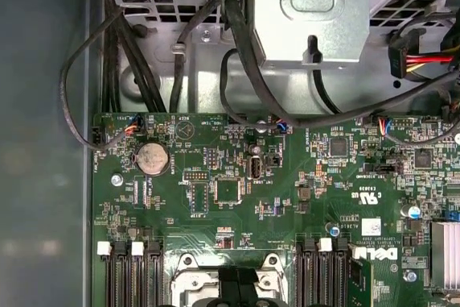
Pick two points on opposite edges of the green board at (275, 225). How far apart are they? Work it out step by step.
Actual size ≈ 22.4 cm
Edge pixels: (93, 223), (429, 228)
Size in pixels = √((429 - 93)² + (228 - 223)²) = 336 px
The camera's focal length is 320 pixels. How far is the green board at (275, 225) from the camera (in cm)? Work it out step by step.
Depth = focal length × actual size / size in pixels = 320 × 22.4 / 336 = 21.3 cm
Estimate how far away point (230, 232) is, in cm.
20.9
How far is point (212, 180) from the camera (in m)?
0.209
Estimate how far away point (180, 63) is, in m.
0.224
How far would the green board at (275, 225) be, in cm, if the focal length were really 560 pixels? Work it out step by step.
Depth = focal length × actual size / size in pixels = 560 × 22.4 / 336 = 37.3 cm
